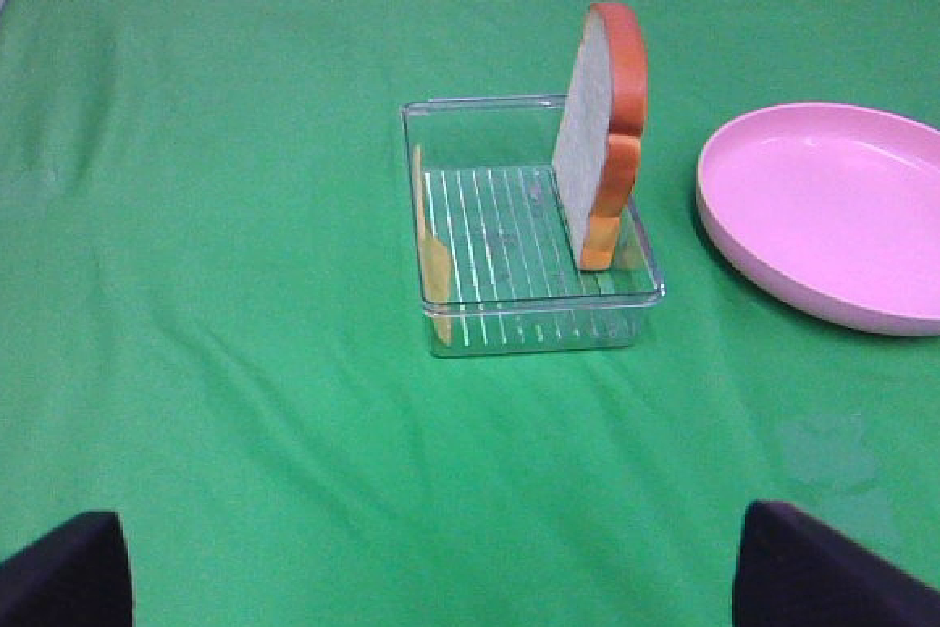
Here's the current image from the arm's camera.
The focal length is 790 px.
side shift to align with the bread slice @ (598, 152): 10 cm right
jaw tips to the bread slice @ (598, 152) forward along the approach axis: 36 cm
Own-frame vertical end effector shift toward the bread slice @ (598, 152): up
